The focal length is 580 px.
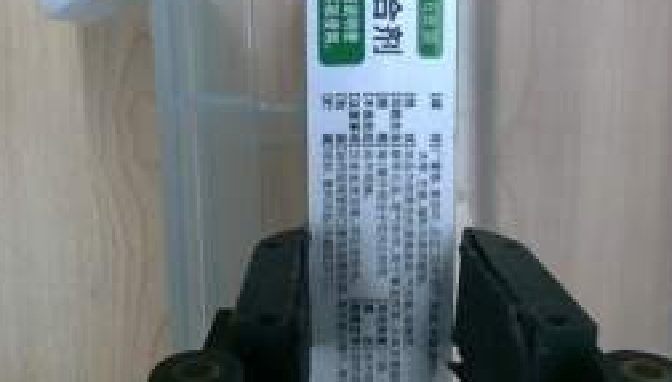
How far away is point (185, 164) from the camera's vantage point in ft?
0.65

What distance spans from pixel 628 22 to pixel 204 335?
0.18 metres

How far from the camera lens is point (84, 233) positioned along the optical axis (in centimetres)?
19.7

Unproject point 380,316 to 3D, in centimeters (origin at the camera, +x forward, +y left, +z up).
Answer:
(9.2, -0.7, -2.0)

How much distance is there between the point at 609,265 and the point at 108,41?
189mm

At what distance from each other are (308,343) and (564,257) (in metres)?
0.14

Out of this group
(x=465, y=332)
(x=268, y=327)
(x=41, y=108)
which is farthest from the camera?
(x=41, y=108)

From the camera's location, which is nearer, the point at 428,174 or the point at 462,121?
the point at 428,174

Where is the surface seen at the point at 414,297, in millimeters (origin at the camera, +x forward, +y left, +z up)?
(92, -13, -17)

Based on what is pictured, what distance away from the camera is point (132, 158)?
0.647 ft

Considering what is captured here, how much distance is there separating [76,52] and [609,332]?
8.21 inches

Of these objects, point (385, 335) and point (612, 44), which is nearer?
point (385, 335)

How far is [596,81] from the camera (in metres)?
0.20

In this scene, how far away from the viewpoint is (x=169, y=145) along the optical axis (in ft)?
0.65

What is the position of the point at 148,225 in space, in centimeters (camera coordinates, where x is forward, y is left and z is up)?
(19.8, 6.4, -1.2)

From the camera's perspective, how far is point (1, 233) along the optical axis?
0.20 m

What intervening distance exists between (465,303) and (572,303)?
0.02m

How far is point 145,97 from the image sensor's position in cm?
19.7

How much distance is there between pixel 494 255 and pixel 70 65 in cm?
16.2

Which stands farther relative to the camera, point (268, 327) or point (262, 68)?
point (262, 68)

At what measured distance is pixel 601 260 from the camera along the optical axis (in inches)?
8.03

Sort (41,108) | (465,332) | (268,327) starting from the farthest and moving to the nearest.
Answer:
(41,108)
(465,332)
(268,327)

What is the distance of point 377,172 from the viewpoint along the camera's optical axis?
0.299ft
